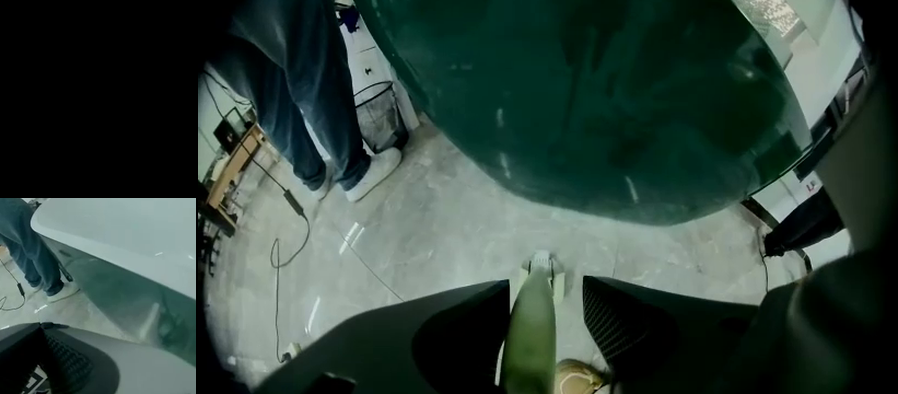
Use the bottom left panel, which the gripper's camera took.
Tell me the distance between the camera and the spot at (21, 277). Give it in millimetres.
1582
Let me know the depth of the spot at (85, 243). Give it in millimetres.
243
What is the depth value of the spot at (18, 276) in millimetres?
1645
